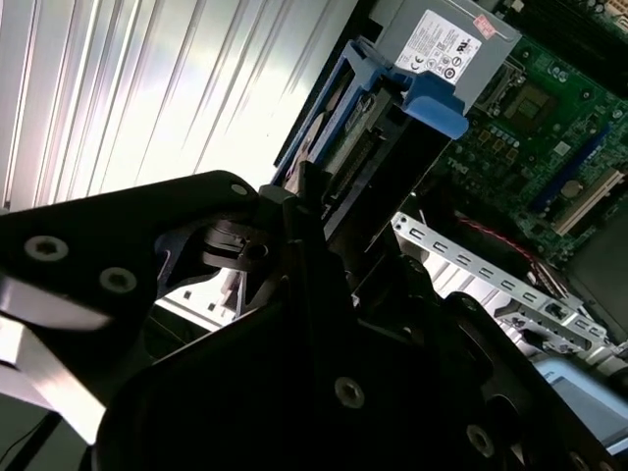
closest between point <259, 27> and point <533, 288>: Point <533, 288>
camera range to point <614, 294>: 384 mm
camera range gap point <46, 135> over point <607, 254>: 70 mm
point <486, 137> z-depth: 403 mm
estimated depth of point <240, 112>: 442 mm
point <46, 135> ↔ point <607, 254> distance: 673 mm
real distance point <259, 27> to point <533, 288>: 359 mm
